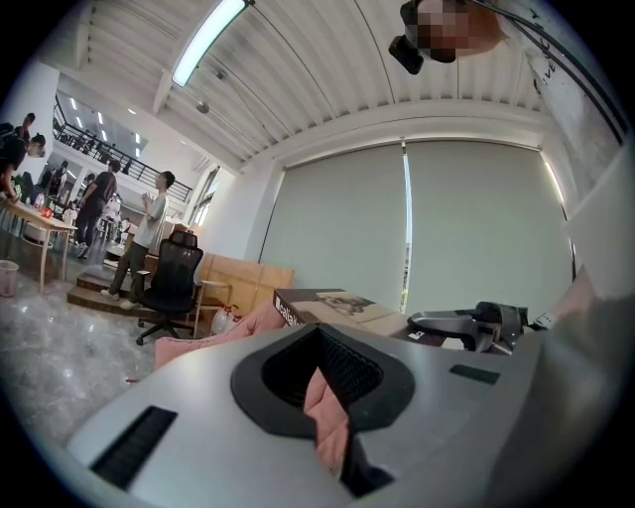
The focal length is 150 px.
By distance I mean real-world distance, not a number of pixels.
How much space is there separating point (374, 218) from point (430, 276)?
25.68 inches

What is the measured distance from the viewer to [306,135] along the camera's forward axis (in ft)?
5.649

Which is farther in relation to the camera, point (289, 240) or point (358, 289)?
point (289, 240)

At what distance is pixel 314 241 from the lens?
152.0 centimetres

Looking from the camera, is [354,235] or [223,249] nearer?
[354,235]

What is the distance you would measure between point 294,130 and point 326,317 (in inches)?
95.24

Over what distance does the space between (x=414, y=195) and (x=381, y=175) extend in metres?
0.403

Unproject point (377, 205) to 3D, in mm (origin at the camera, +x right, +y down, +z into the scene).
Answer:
(558, -418, 1267)

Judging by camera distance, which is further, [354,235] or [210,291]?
[210,291]

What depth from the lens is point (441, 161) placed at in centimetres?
103.1

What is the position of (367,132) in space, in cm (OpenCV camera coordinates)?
(56.9, -131.8, 134.1)

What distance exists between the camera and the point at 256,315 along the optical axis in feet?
2.159

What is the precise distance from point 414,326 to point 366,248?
1.116m

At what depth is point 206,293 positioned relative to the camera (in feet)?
6.132

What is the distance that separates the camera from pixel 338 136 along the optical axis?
1500 millimetres

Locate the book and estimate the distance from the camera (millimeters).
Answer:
(327, 303), 235 millimeters

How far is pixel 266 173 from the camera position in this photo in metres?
2.030

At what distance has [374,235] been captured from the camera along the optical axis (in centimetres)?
121.4
